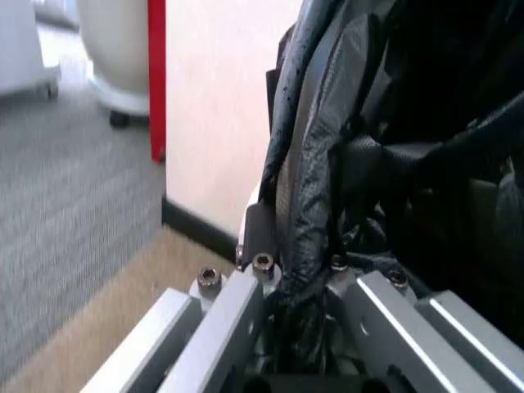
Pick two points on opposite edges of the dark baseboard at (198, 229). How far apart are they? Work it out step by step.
Actual size ≈ 4.9 cm
Edges: (192, 239), (204, 220)
Apparent size = √((204 − 192)² + (239 − 220)²) = 22 px
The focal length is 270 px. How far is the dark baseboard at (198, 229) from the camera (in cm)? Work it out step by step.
Depth = focal length × actual size ÷ apparent size = 270 × 4.9 ÷ 22 = 60.1 cm
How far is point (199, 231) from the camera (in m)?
0.585
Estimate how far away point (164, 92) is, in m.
0.683
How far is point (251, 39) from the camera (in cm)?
41.0
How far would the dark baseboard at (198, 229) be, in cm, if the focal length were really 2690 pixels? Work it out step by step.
Depth = focal length × actual size ÷ apparent size = 2690 × 4.9 ÷ 22 = 599.1 cm
